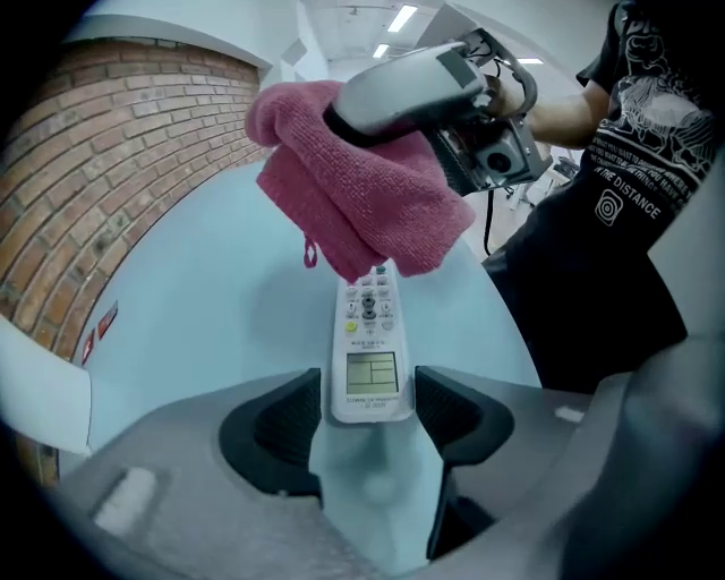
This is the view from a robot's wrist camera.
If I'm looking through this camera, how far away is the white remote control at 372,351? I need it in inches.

That's 4.2 inches.

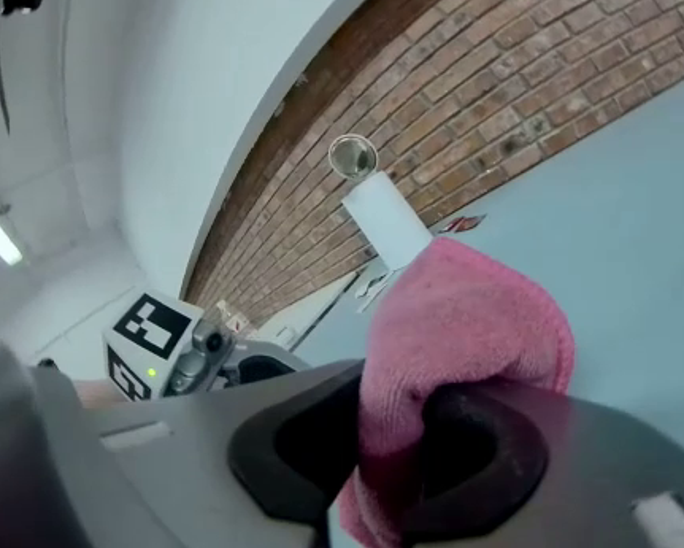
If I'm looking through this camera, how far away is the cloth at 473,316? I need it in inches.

That's 2.9 inches.

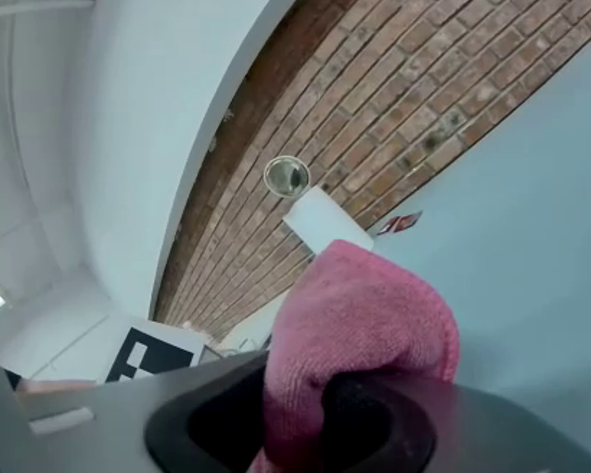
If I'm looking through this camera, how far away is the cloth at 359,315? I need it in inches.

That's 3.1 inches.

